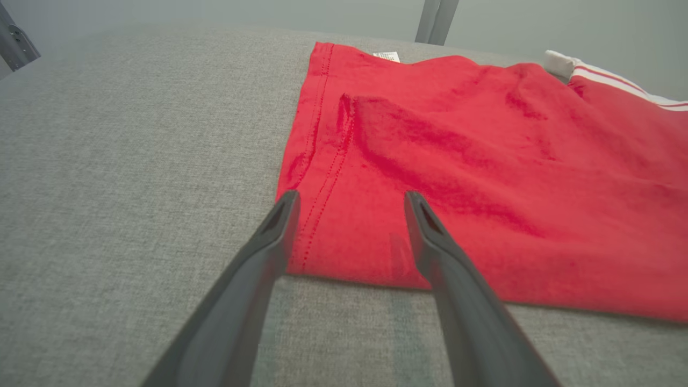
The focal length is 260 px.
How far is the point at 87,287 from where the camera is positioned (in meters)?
0.11

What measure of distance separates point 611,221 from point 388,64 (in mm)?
199

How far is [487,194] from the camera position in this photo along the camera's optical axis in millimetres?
141

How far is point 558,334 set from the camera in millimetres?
110

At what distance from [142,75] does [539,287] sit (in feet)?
1.01

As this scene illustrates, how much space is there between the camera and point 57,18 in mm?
564

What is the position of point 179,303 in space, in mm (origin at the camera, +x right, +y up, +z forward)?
(-68, -50, 107)

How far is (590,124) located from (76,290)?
332 mm

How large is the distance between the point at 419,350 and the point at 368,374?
22 millimetres

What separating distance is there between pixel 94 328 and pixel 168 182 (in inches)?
2.89

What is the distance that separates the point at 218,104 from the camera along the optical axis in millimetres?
191

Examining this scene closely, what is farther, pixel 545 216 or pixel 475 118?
pixel 475 118

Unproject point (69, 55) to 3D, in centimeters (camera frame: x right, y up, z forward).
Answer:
(-27.7, 13.1, 24.8)

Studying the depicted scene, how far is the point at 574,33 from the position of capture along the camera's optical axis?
56.8 cm

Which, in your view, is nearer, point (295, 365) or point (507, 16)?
point (295, 365)

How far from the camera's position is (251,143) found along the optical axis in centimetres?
16.6

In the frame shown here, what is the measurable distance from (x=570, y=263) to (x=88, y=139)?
0.920ft

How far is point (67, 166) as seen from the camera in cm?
14.6

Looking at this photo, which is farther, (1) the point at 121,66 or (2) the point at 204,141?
(1) the point at 121,66

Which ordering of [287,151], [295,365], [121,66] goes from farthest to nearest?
[121,66] → [287,151] → [295,365]

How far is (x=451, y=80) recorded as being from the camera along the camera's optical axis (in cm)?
22.5

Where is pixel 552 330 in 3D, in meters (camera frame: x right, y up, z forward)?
(0.092, -0.064, 0.111)

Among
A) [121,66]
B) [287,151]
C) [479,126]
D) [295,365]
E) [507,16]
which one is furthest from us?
[507,16]
